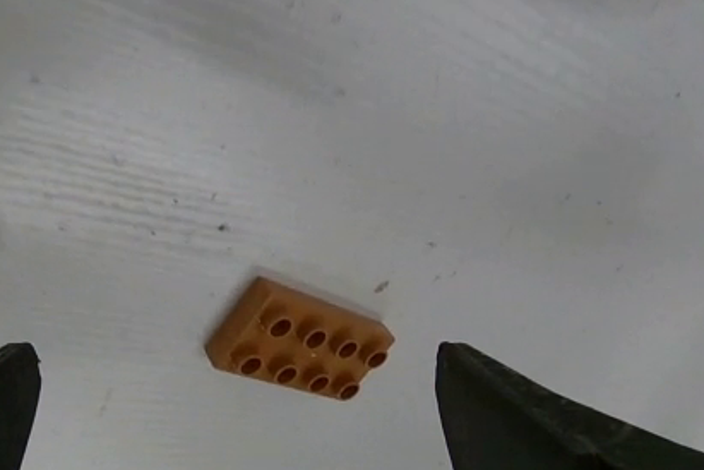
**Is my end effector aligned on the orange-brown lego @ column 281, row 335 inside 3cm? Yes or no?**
No.

